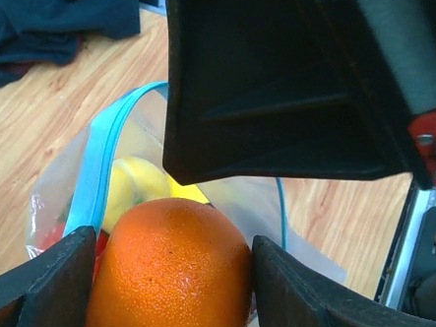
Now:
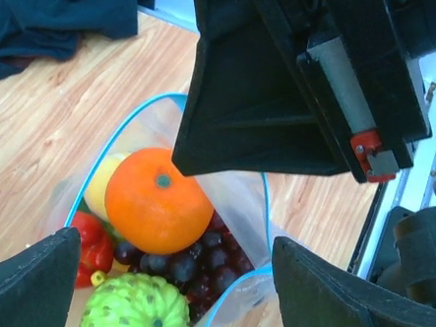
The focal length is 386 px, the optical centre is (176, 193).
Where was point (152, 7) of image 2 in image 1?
[155, 4]
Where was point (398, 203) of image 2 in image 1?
[434, 203]
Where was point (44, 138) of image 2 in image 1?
[45, 147]
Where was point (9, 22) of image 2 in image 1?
[5, 27]
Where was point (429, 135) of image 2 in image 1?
moved
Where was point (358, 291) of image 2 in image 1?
on the gripper
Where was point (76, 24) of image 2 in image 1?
[74, 25]
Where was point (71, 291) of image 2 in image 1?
on the gripper
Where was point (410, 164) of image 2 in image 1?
moved
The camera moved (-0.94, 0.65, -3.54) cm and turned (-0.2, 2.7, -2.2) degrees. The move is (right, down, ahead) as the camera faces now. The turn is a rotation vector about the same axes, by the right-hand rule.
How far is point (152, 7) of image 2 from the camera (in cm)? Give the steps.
Match in image 1: (155, 4)
Lens distortion: small
Corrected for the turn = (155, 4) rotated by (0.2, -2.7, 2.2) degrees = (144, 1)
Disparity in x = 144 - 152 = -8 px, too small to triangulate
Estimated depth ~ 64.3 cm
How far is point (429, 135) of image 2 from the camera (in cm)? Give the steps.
Match in image 1: it moved, so can't triangulate
Estimated depth ~ 9.6 cm
